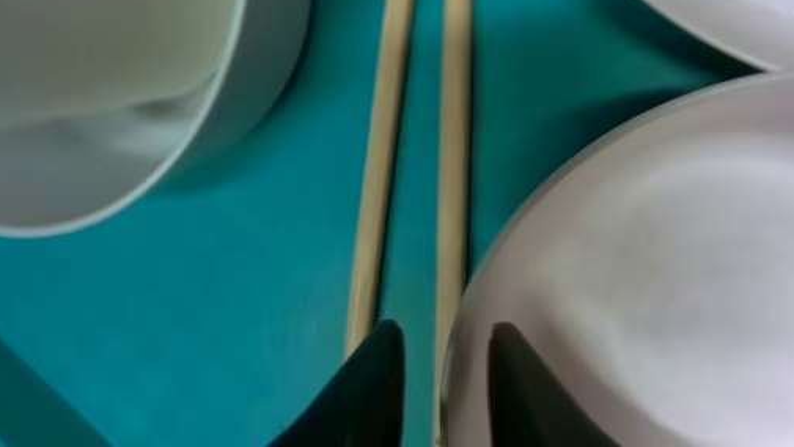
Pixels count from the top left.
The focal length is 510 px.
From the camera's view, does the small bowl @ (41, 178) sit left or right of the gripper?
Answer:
left
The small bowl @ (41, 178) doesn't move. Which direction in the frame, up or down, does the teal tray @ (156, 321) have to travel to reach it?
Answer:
up
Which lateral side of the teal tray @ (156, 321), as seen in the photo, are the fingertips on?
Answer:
right
